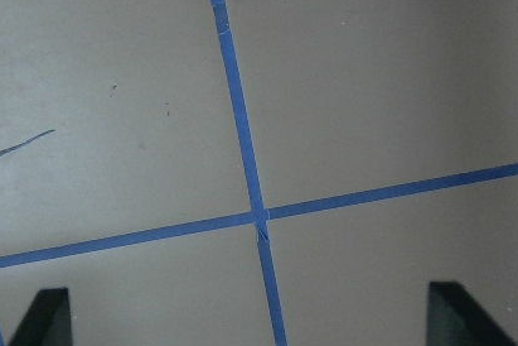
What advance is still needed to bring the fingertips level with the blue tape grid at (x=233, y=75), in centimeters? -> 30.8 centimeters
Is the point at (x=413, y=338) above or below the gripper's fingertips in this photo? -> below
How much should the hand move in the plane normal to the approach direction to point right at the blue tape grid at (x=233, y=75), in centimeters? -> right: 1.2 centimeters and up: 3.3 centimeters
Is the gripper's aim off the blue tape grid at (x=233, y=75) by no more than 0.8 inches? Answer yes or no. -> no
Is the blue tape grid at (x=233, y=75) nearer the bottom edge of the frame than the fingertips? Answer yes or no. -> no
